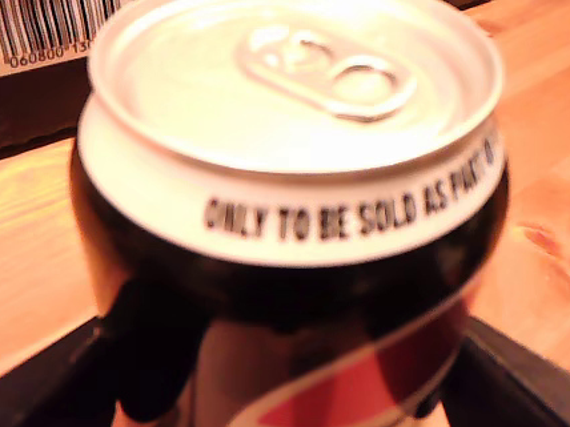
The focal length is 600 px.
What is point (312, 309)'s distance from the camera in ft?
0.216

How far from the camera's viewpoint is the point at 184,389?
3.15 inches

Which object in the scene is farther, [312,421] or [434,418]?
[434,418]

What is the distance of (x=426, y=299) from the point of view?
72mm

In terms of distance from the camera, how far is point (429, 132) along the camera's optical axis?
0.234 ft

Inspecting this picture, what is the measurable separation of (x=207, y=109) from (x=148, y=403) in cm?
4.6

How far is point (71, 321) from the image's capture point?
18.7 centimetres

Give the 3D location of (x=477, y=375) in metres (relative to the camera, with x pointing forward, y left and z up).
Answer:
(0.106, -0.033, -0.027)

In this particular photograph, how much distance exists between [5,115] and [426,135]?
196mm

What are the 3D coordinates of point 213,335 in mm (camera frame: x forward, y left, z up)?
(70, 8, -14)

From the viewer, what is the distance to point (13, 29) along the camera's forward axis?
205 millimetres

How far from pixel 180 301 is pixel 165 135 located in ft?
0.061

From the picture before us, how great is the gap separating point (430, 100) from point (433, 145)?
0.43 inches

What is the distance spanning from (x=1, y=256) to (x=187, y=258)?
0.527ft

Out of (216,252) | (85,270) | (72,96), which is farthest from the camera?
(72,96)

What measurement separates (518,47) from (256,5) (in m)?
0.323

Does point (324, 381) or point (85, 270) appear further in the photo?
point (85, 270)

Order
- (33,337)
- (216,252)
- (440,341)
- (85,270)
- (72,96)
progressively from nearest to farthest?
1. (216,252)
2. (440,341)
3. (33,337)
4. (85,270)
5. (72,96)

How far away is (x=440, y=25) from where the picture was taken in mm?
87

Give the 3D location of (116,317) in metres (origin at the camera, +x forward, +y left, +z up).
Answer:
(0.082, 0.023, -0.014)

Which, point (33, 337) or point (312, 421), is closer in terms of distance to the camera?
point (312, 421)

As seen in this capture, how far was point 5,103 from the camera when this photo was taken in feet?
0.718

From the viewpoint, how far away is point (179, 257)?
6.5 centimetres
